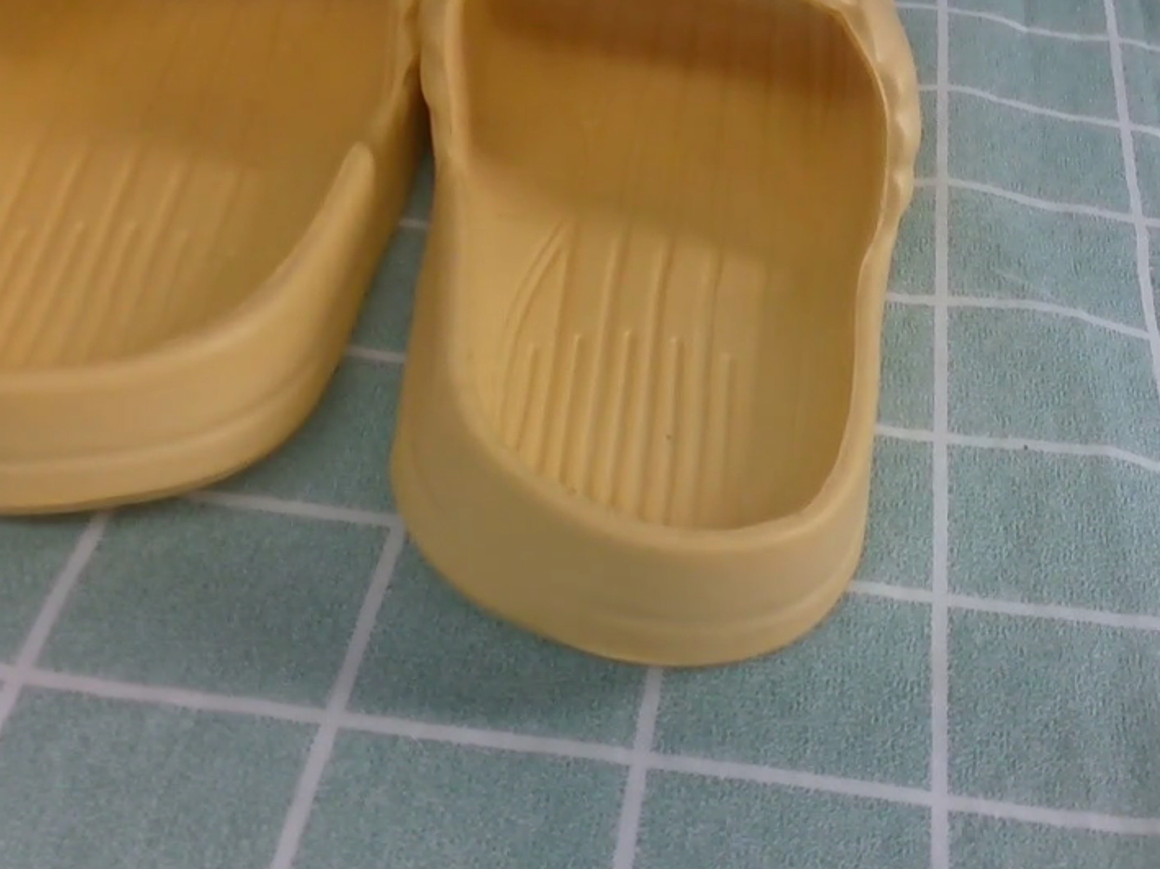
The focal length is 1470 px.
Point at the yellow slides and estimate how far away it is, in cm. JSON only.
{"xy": [648, 261], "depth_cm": 29.0}
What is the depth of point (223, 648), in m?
0.23
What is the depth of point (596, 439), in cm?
25.5
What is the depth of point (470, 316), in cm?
25.4
